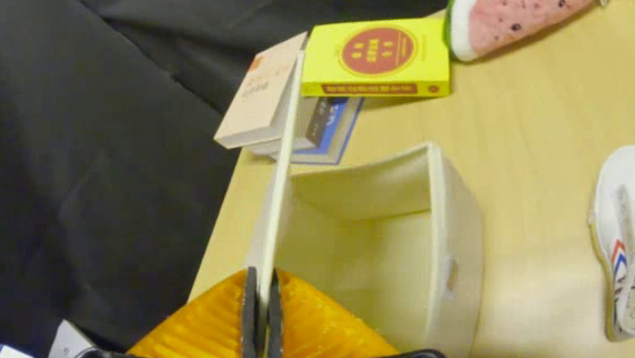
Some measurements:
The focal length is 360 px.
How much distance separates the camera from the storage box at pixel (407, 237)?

44.4 cm

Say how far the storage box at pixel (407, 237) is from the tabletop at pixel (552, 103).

28.9 cm

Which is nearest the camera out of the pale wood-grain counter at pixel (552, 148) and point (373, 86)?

The pale wood-grain counter at pixel (552, 148)

